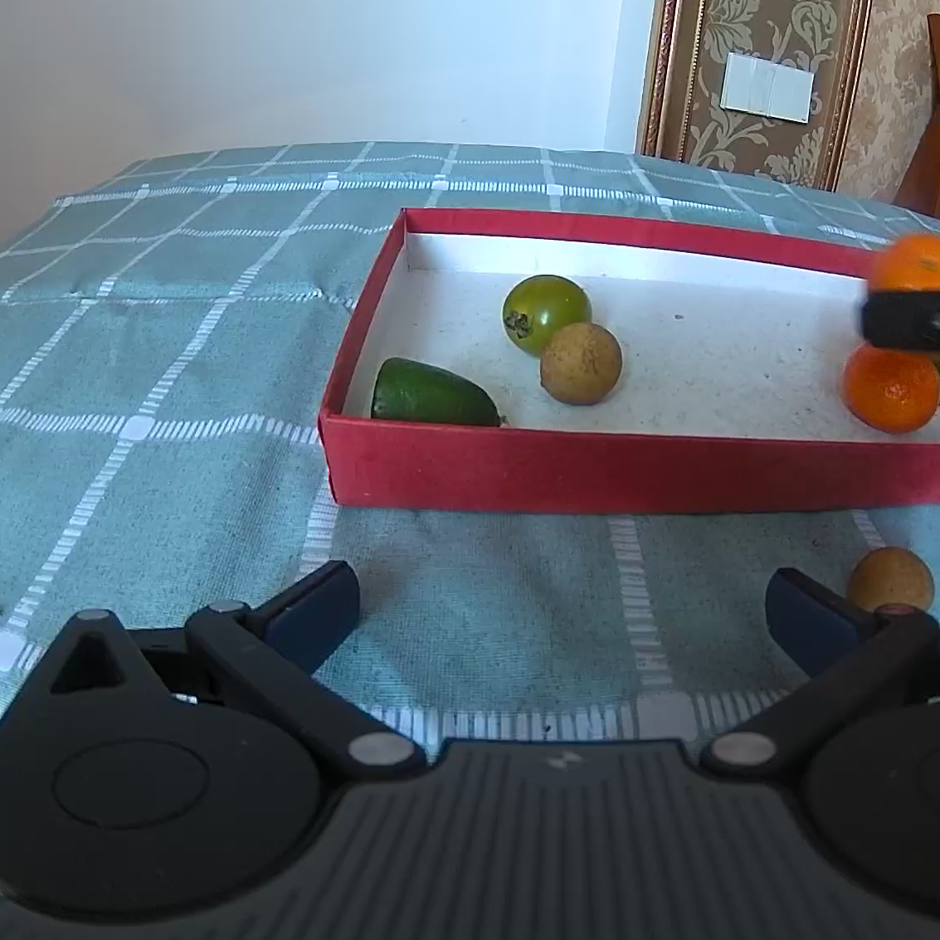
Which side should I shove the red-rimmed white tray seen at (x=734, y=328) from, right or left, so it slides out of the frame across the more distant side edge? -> right
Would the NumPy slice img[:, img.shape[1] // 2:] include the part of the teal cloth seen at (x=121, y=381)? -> no
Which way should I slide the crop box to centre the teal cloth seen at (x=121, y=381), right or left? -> left
